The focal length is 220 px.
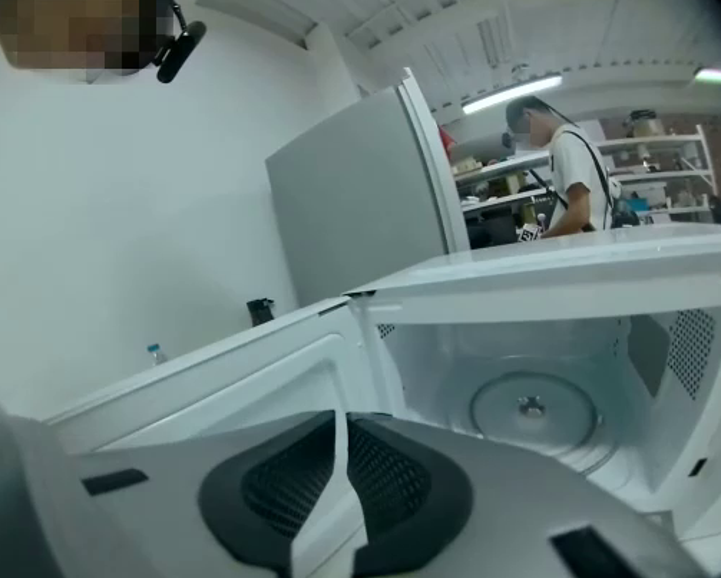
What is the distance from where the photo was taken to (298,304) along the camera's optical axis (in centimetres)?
86.6

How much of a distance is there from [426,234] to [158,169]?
2.762ft

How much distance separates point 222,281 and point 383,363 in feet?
2.131

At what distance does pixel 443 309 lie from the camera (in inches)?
5.92

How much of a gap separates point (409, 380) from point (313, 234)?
55.5 cm

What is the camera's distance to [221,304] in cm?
61.9

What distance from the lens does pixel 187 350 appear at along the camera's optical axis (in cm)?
50.6

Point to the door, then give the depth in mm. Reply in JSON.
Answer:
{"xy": [240, 386], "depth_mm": 111}

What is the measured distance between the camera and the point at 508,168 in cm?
249.0

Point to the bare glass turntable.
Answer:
(532,408)

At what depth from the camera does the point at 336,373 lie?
170mm

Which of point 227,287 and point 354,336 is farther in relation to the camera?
point 227,287

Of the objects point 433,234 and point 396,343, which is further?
point 433,234

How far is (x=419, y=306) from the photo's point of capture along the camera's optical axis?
0.162m

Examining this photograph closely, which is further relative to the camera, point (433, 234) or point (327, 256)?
point (327, 256)

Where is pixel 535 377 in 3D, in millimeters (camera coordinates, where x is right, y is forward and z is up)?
(280, 280, -134)

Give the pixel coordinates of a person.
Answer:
[576,169]

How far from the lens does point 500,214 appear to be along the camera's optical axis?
2.967 meters

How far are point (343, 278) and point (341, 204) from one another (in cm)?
22.3

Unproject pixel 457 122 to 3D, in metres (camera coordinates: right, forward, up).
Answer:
(1.581, 2.897, 2.645)
